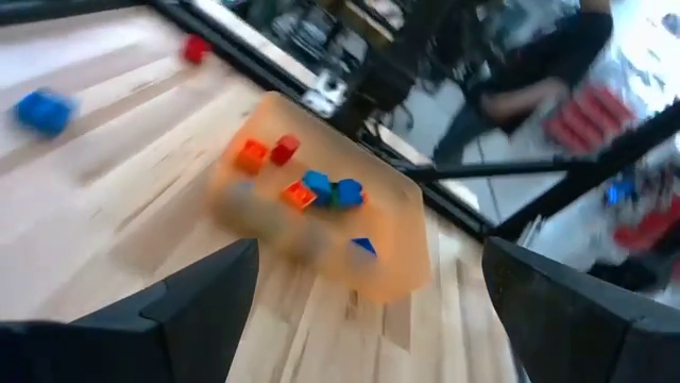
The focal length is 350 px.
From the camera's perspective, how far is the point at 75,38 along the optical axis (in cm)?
39.9

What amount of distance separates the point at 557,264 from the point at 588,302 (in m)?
0.021

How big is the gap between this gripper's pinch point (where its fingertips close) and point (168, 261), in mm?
247

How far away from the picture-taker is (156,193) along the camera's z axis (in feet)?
1.083

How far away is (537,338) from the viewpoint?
81 mm

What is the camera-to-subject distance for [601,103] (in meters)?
4.303

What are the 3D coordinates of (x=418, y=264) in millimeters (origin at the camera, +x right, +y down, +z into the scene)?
(89, 82, 405)

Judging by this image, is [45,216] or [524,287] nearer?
[524,287]

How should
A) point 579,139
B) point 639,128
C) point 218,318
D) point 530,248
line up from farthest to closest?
point 579,139
point 530,248
point 639,128
point 218,318

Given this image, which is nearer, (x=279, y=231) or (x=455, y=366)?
(x=279, y=231)

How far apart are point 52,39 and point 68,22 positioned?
0.155 ft

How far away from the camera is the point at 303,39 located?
2752mm

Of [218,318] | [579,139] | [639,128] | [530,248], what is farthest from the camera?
[579,139]

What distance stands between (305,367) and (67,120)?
1.018 ft

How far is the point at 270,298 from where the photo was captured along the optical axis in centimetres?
32.8

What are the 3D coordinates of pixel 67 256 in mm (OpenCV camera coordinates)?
(-203, 46, 252)

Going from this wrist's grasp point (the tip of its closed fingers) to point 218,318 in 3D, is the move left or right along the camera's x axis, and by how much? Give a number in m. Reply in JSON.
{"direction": "left", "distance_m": 0.039}

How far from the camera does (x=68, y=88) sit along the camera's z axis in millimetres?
348

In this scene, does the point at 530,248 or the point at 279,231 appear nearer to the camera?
the point at 279,231

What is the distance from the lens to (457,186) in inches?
30.56

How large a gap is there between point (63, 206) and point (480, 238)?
0.630m

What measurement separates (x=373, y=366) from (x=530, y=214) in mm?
433

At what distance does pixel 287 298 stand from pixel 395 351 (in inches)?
5.36

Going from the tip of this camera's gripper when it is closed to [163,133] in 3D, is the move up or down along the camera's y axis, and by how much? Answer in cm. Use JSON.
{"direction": "up", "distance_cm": 8.7}

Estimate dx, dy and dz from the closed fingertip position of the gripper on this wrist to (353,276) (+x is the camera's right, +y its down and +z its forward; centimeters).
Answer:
(0.2, 7.0, 26.7)

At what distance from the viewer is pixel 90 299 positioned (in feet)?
0.800

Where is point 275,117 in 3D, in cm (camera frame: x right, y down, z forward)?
(-9.0, -10.4, 46.4)
